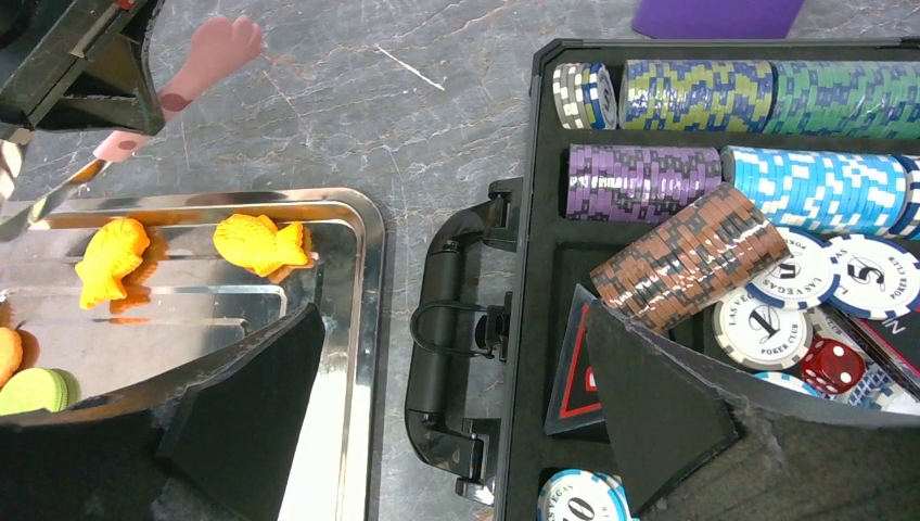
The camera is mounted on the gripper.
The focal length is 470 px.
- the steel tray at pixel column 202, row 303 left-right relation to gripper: left
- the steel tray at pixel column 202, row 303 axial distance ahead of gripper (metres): 0.091
